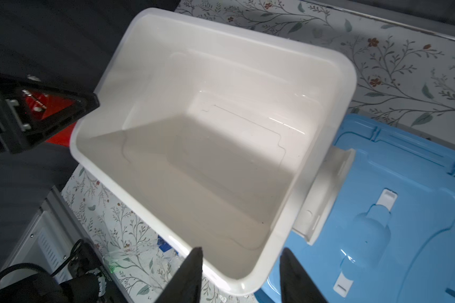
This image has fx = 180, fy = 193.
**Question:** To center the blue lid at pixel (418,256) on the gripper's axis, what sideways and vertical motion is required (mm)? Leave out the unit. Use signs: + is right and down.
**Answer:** (250, 143)

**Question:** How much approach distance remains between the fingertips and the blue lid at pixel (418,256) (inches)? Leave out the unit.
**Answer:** 3.9

